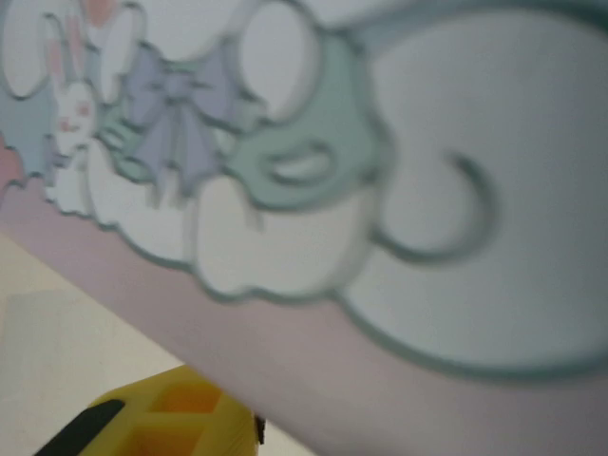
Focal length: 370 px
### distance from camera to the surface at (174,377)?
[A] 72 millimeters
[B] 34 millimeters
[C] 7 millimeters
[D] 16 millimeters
A

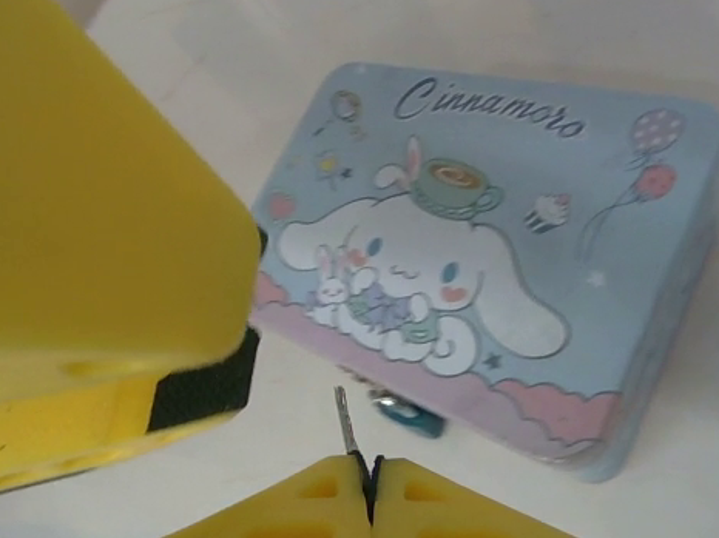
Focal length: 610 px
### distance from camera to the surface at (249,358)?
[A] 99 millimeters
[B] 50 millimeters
A

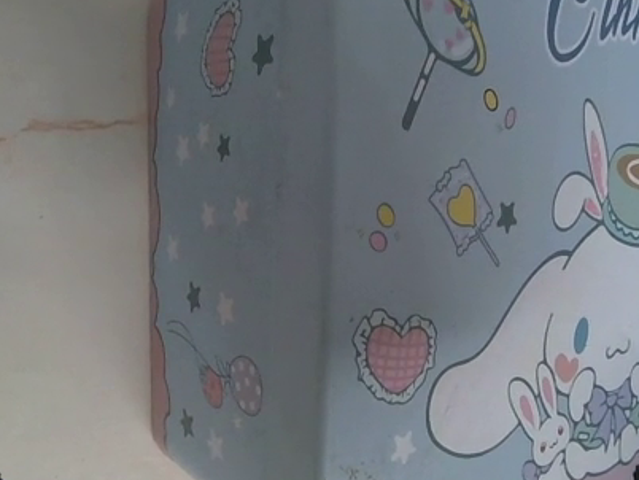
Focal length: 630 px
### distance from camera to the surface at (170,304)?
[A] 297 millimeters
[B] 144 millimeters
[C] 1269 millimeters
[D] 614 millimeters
B

